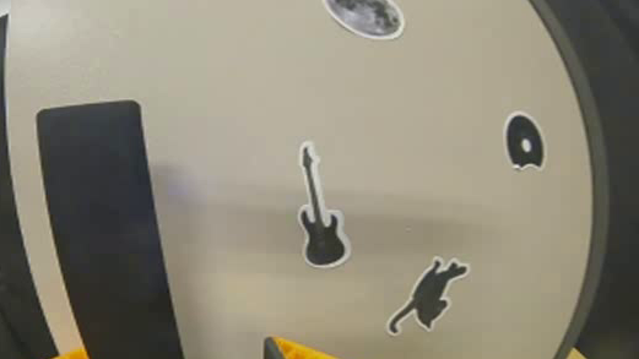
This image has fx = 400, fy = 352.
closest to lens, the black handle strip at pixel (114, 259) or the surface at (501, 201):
black handle strip at pixel (114, 259)
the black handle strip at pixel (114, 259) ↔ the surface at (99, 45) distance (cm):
9
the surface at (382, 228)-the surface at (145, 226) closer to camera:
surface at (145, 226)
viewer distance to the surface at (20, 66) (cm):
11
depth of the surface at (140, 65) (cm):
13
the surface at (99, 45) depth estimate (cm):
12
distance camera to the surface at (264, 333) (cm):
15
